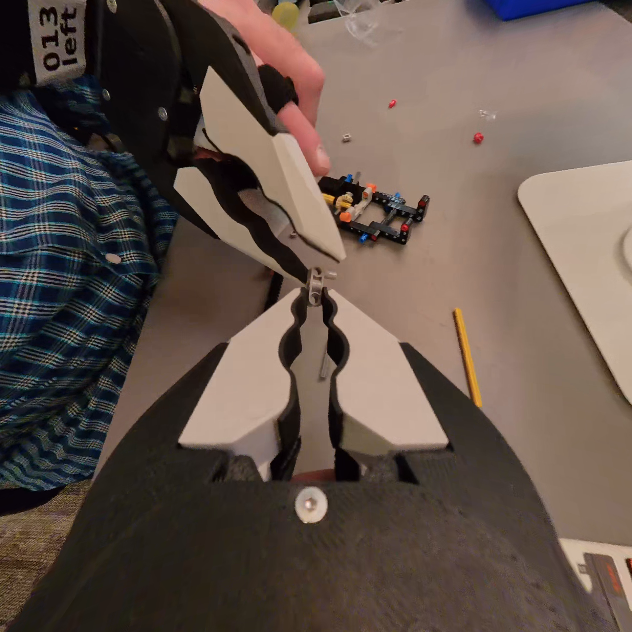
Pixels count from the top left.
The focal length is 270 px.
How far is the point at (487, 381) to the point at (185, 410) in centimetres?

approx. 18.8cm

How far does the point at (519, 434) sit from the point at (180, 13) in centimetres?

approx. 27.4cm

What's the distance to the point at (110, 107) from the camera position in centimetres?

approx. 15.0cm

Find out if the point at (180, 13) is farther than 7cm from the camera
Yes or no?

yes

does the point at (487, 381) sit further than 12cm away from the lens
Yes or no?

yes

